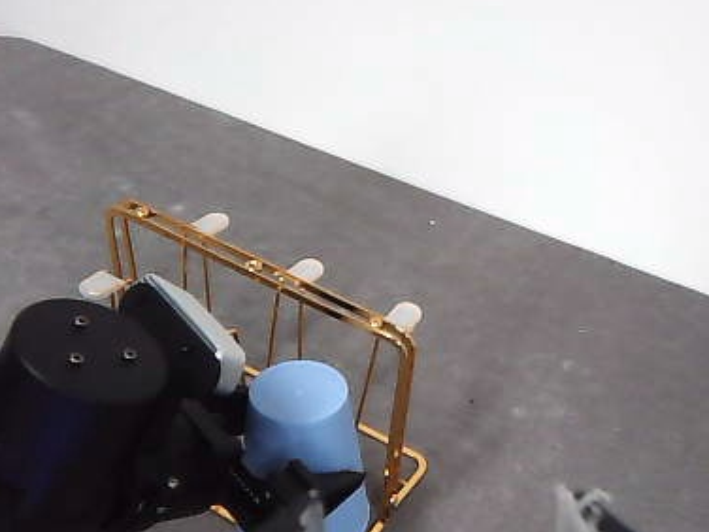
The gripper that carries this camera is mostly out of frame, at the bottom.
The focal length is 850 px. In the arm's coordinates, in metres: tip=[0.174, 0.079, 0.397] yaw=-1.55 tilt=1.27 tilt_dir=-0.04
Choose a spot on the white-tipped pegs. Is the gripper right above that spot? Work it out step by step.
White-tipped pegs: pixel (304, 268)
Where the gripper would land: below the image
Gap right in the image ~ -0.059 m
Gap up in the image ~ 0.375 m
Image right, in the arm's axes = (cos(yaw), sin(yaw)) = (cos(-1.55), sin(-1.55)) = (0.021, -1.000)
Image up, in the arm's axes = (-sin(yaw), cos(yaw)) = (1.000, 0.021)
Move = gap right * image right + gap up * image up = -0.059 * (0.021, -1.000) + 0.375 * (1.000, 0.021) = (0.374, 0.067) m
Goal = tip + move = (0.174, 0.079) + (0.374, 0.067) = (0.548, 0.146) m
Distance to move = sqrt(0.374**2 + 0.067**2) = 0.380 m
Lined up (within 0.02 m)? 0.380 >= 0.02, so no
